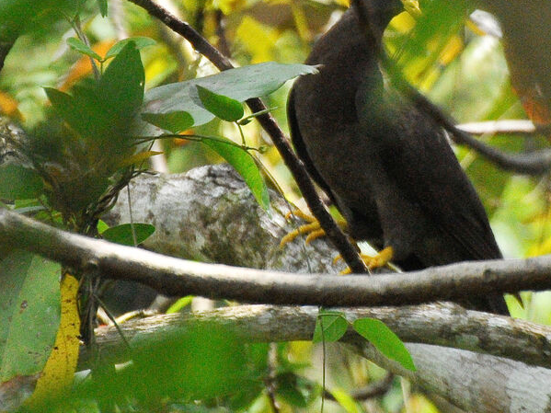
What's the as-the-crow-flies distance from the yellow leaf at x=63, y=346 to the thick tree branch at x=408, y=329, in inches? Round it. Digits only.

11

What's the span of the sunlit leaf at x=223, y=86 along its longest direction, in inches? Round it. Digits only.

5

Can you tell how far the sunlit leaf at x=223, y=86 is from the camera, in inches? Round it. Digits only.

32

